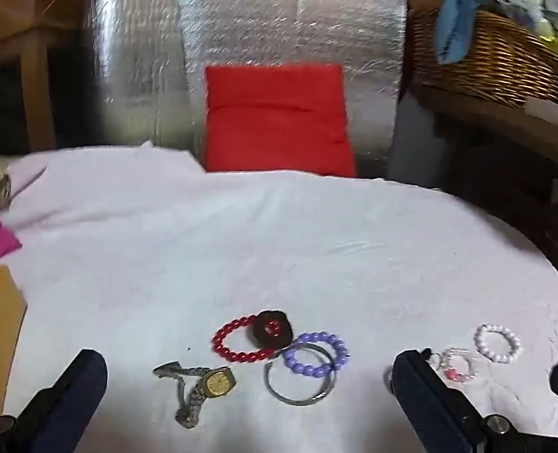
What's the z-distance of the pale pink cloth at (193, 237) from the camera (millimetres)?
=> Depth: 494 millimetres.
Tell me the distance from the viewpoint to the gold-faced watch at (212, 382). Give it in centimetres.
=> The depth is 25.6 centimetres.
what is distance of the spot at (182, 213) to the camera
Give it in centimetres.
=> Roughly 57.1 centimetres.
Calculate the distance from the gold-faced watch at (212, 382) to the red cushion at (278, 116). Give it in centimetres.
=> Looks like 76.5 centimetres.
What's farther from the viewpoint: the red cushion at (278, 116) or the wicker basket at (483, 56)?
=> The farther one is the red cushion.
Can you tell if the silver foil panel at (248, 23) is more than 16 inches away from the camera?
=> Yes
